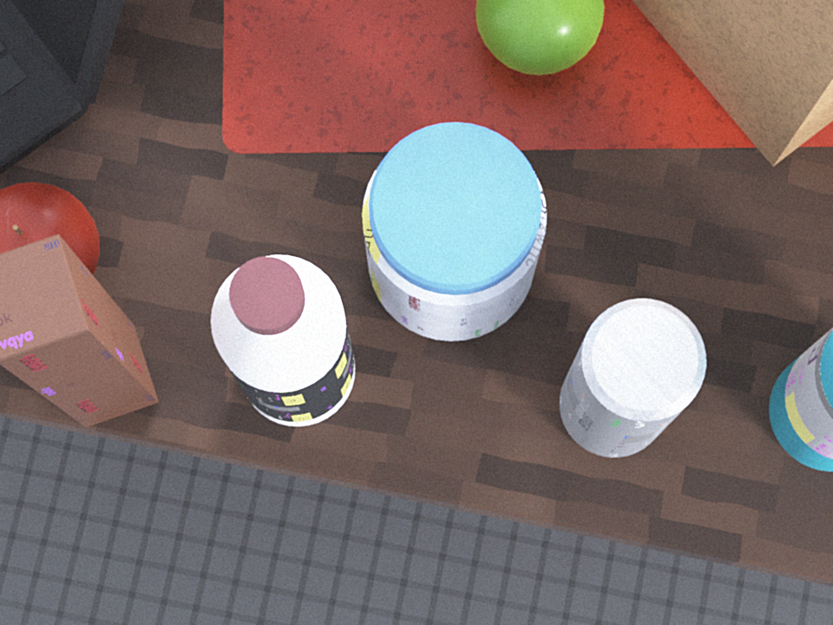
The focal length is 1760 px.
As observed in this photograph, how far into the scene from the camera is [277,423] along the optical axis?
874 millimetres

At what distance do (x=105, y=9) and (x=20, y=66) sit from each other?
9.6cm

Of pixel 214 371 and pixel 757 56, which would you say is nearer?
pixel 757 56

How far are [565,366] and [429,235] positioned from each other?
0.447 ft

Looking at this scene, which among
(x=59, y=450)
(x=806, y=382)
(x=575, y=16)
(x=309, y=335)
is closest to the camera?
(x=309, y=335)

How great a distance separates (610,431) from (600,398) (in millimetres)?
49

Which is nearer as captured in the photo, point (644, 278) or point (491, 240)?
point (491, 240)

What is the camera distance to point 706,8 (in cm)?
83.8

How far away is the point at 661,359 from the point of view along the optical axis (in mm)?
744

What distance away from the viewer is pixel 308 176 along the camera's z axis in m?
0.900

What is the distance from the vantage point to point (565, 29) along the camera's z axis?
85.9 cm

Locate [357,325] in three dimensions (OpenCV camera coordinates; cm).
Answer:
(-2.9, 0.6, 88.4)

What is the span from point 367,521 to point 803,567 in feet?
2.161

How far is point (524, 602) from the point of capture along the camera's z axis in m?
1.460

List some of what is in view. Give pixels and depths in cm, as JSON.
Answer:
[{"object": "can", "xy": [632, 377], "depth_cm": 74.2}, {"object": "jar", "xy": [453, 230], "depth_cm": 77.9}]

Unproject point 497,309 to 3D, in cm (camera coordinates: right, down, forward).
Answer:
(3.8, -0.1, 82.7)

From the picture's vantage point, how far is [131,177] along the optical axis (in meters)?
0.900

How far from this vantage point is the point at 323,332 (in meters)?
0.741
